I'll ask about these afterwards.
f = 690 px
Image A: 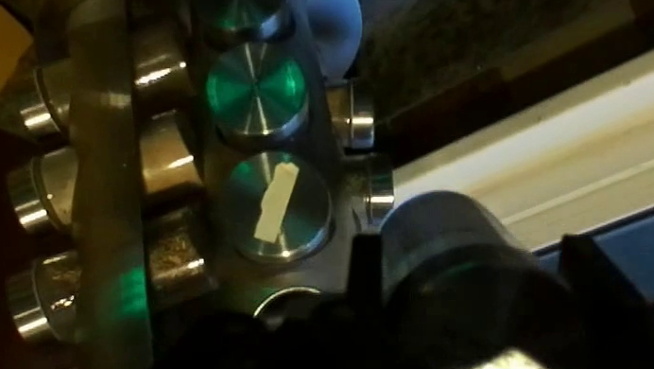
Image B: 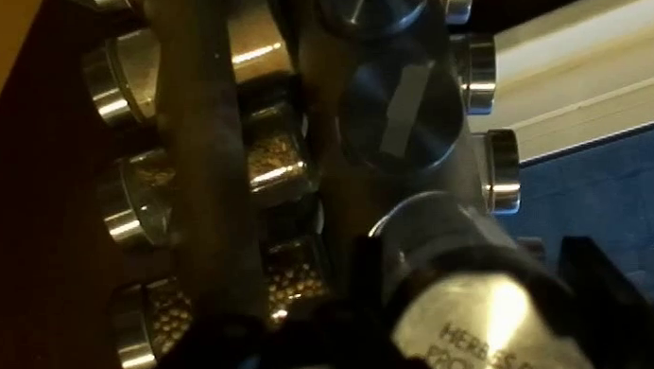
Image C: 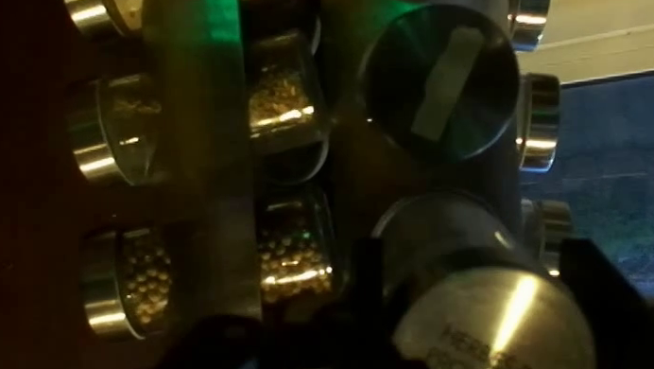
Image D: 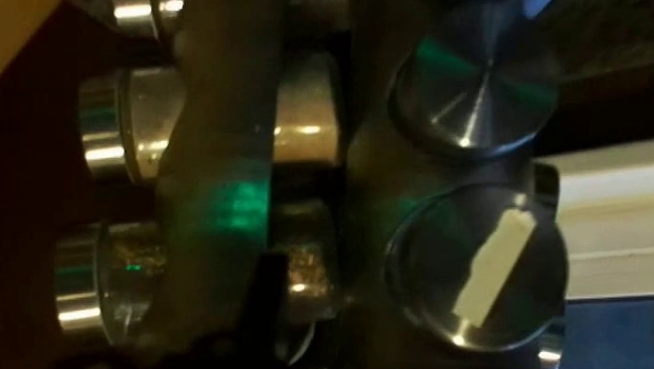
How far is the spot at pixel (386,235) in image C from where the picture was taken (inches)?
7.0

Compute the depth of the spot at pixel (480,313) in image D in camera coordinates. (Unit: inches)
6.7

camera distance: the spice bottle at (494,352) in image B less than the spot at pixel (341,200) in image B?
yep

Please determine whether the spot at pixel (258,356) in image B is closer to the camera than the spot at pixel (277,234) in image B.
yep

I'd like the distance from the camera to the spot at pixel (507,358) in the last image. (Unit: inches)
7.1

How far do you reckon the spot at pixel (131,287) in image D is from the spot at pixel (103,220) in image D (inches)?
1.1

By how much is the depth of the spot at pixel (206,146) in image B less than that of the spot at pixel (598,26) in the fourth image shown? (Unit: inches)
4.7

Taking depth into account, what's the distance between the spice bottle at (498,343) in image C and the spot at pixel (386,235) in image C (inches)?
2.0

